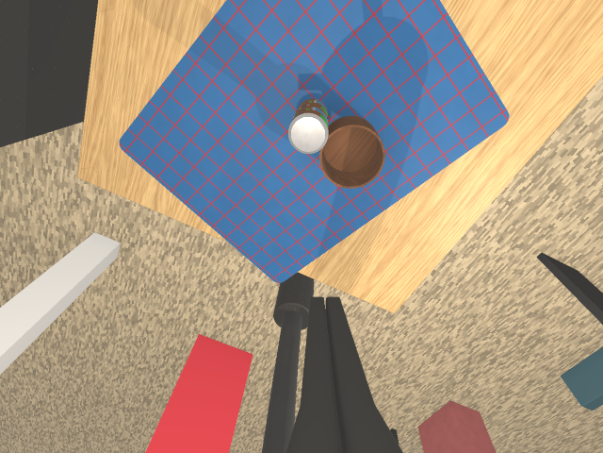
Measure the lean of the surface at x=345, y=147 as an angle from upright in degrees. 90
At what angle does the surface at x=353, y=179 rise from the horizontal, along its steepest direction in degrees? 90
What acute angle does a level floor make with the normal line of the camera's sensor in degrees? 60
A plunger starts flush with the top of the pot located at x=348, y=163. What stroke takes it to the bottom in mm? 68
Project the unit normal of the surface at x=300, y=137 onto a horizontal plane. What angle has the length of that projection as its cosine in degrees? 90
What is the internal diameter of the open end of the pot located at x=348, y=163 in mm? 94
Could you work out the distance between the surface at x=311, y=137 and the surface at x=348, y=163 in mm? 164
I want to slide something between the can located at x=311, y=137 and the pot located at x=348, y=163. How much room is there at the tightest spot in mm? 5
